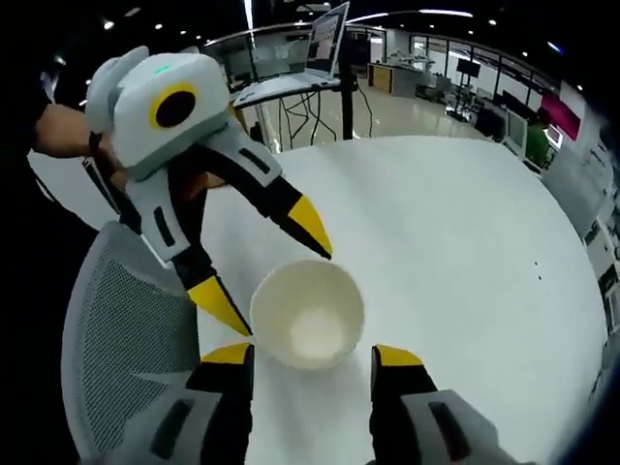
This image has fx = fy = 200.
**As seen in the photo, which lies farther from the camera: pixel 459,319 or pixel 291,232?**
pixel 459,319

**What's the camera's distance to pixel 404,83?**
114.0 inches

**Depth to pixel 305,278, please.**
5.8 inches

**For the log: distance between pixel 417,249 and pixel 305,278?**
8.0 inches

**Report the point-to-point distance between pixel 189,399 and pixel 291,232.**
4.8 inches

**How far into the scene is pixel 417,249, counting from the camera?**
10.7 inches

